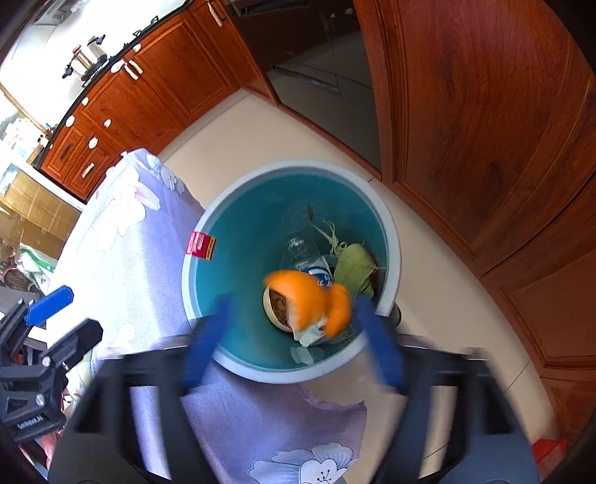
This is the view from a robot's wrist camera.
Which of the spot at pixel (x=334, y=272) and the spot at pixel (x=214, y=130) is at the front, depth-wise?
the spot at pixel (x=334, y=272)

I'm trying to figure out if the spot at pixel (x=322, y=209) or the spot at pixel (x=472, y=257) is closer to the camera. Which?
the spot at pixel (x=322, y=209)

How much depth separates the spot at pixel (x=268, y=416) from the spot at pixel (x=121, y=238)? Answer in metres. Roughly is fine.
0.04 m

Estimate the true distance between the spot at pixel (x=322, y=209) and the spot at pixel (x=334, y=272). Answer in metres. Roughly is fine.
0.10 m

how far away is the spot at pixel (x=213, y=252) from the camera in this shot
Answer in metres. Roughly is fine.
0.29 m

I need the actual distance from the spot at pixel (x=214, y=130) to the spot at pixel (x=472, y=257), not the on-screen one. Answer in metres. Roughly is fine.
1.33 m

